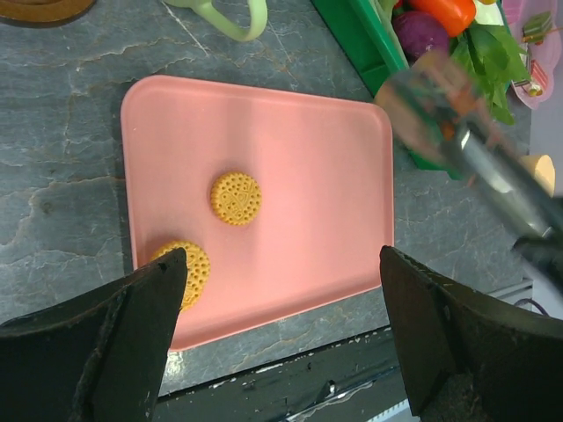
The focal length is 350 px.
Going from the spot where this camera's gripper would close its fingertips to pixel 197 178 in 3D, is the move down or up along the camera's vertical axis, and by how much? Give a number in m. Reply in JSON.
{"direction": "up", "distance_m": 0.048}

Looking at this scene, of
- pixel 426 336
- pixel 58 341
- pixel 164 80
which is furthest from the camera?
pixel 164 80

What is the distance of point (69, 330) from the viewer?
0.07 metres

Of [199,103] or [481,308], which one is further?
[199,103]

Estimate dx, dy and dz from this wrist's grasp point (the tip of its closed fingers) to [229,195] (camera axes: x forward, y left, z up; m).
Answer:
(0.150, 0.048, 0.034)

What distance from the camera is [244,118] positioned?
31.6 centimetres

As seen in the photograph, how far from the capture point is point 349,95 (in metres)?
0.40

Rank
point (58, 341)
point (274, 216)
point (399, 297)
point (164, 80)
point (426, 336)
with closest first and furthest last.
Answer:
point (58, 341) → point (426, 336) → point (399, 297) → point (164, 80) → point (274, 216)

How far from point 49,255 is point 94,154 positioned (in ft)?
0.25

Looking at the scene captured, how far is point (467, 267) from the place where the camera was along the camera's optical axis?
1.899ft

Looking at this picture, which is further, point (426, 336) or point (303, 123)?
point (303, 123)

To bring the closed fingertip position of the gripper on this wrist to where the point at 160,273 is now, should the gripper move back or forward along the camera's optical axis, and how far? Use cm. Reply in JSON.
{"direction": "back", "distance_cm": 2.9}

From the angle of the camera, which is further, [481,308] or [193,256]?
[193,256]

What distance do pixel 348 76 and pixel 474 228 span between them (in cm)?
36.5

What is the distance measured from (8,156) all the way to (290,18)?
27.2 centimetres

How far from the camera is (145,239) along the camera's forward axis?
0.886 feet

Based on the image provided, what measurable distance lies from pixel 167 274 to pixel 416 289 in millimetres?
87

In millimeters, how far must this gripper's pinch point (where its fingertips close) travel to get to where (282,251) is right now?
201

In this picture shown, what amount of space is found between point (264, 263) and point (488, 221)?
0.48m

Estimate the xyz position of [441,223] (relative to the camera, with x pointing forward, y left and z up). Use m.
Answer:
(0.523, -0.235, -0.018)

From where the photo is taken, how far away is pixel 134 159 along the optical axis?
261 mm

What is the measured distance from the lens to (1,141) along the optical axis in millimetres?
218

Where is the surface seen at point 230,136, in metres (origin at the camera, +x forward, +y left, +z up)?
(0.308, 0.051, 0.067)

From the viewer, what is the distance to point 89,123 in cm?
24.6

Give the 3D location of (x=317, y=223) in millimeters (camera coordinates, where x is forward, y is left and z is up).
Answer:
(374, -33, -13)

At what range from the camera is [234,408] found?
0.33 meters
